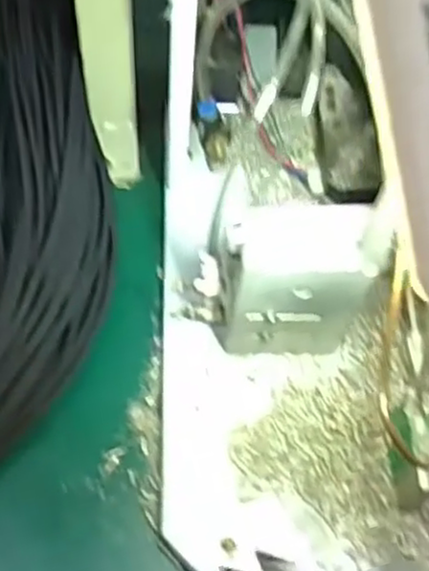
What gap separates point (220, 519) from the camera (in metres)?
0.342

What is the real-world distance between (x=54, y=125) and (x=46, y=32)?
0.235 ft

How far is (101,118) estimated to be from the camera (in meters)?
0.481

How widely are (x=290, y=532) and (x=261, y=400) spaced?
7.0 cm

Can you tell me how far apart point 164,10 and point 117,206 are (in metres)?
0.141

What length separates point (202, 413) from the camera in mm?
371

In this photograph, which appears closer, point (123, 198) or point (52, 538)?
point (52, 538)

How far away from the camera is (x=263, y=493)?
34.9 centimetres

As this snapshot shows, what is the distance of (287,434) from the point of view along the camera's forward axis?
367 millimetres

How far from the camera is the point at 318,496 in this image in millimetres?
351

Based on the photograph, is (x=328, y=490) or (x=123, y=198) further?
(x=123, y=198)

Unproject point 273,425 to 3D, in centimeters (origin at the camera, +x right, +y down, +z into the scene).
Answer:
(3.0, 7.2, 36.9)

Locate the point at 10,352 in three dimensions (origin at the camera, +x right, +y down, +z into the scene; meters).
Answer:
(-0.103, 0.034, 0.358)

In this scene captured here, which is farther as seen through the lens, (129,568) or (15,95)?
(15,95)

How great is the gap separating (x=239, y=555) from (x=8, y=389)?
14.1cm

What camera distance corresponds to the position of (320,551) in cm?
33.8

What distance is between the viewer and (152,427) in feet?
1.237

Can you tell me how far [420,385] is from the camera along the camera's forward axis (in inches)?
13.47

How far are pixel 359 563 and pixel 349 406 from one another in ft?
0.264

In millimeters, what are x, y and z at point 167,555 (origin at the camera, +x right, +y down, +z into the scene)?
(-23, 133, 343)

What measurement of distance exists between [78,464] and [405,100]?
0.260 meters
